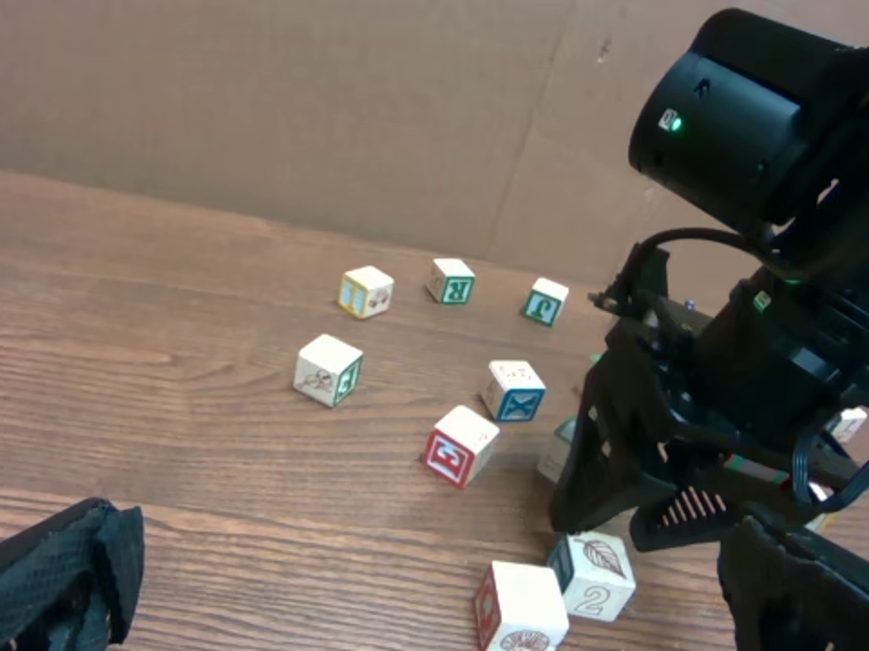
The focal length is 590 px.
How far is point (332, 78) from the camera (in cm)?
54.4
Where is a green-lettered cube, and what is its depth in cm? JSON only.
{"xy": [451, 279], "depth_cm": 51.3}
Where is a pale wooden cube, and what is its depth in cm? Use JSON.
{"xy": [587, 559], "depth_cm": 27.5}
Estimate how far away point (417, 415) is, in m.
0.387
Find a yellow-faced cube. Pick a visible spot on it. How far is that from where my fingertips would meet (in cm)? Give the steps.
Where the fingertips would meet: pixel (404, 535), depth ~ 9.5 cm
Yellow-faced cube: pixel (366, 283), depth ~ 46.1 cm
Forward = object depth - fingertip depth = 46.1 - 9.5 = 36.6 cm
Right of the fingertips ~ -3.4 cm
Down from the fingertips ~ -6.9 cm
Total distance = sqrt(forward**2 + right**2 + down**2) = sqrt(36.6**2 + (-3.4)**2 + (-6.9)**2) = 37.4 cm
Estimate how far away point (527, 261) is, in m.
0.645
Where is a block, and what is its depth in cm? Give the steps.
Location: (520, 612)
Opposite edges: (475, 605), (562, 605)
Span in pixels = 562 - 475 = 87 px
True span ~ 3.8 cm
Distance from the camera = focal length * true span / span in pixels = 590 * 3.8 / 87 = 25.8 cm
